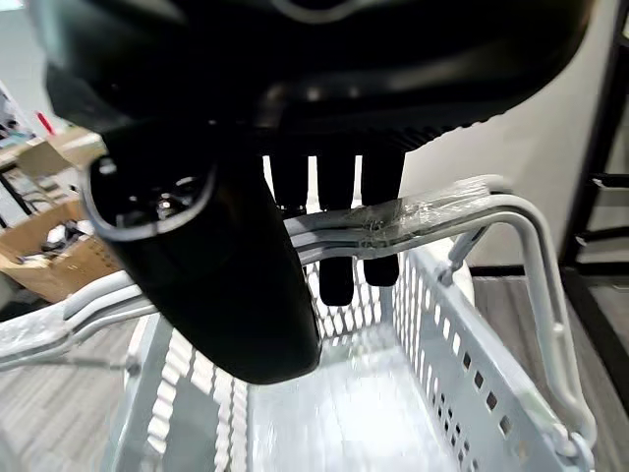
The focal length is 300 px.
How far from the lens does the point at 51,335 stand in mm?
123

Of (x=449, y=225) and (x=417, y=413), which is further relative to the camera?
(x=417, y=413)

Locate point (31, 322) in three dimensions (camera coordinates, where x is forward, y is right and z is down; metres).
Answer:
(0.128, -0.123, 0.033)

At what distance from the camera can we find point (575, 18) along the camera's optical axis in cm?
4.5

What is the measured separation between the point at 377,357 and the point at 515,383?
0.281 meters

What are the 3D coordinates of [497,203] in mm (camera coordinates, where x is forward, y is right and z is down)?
(100, 62, -14)

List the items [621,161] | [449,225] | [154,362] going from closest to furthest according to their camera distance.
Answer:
[449,225]
[154,362]
[621,161]

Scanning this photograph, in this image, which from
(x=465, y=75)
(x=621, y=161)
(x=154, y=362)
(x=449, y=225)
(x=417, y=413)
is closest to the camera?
(x=465, y=75)

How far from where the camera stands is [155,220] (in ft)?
0.171

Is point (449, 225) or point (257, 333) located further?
point (449, 225)

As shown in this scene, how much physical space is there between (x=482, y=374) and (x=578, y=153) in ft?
2.575

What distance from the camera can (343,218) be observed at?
100 millimetres

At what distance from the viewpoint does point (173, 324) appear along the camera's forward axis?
66 millimetres

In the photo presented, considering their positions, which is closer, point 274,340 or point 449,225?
point 274,340

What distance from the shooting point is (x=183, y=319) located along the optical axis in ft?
0.205

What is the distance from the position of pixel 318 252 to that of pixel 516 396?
16.7cm

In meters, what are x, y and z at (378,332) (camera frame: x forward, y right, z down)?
(0.473, 0.105, 0.139)

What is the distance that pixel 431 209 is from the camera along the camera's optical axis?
101 mm

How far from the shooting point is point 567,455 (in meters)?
0.143

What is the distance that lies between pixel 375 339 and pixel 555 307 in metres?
0.368

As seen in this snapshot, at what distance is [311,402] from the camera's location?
1.409 ft

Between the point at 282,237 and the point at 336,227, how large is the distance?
1.40 inches

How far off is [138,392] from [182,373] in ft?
0.195
